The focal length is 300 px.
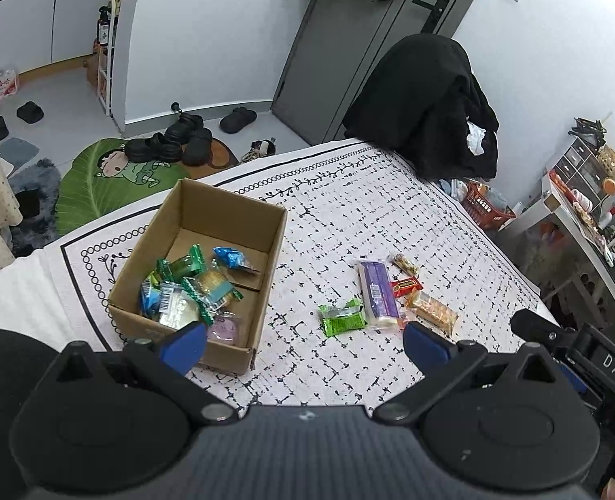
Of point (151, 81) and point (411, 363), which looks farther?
point (151, 81)

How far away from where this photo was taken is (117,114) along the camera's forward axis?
43.43 inches

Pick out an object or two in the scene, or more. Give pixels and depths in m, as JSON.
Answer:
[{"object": "green mat", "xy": [107, 176], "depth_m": 0.952}, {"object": "small brown candy", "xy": [405, 263], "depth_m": 0.512}, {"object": "cracker pack", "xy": [434, 312], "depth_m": 0.442}, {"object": "red bar", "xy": [406, 286], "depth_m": 0.473}, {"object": "green packet", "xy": [343, 317], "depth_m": 0.396}, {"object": "long purple pack", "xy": [376, 292], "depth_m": 0.431}]

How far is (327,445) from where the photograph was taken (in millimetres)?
50

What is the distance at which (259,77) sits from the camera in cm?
143.4

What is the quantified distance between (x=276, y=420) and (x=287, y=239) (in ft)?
1.40

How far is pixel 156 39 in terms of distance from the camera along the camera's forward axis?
87.7 cm

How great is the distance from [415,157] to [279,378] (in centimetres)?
63.6

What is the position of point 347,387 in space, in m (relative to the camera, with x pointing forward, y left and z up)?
(0.345, -0.050, -0.171)

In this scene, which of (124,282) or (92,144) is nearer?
(124,282)

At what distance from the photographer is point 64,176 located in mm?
865

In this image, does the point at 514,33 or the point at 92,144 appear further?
the point at 92,144

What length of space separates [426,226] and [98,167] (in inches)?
46.60

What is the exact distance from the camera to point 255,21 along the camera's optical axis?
111.1 centimetres

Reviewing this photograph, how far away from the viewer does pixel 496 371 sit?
0.08 meters

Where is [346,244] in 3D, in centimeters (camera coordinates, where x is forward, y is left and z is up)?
(51.4, -6.8, 0.9)

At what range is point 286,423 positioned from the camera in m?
0.06

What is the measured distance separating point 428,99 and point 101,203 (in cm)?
107.2
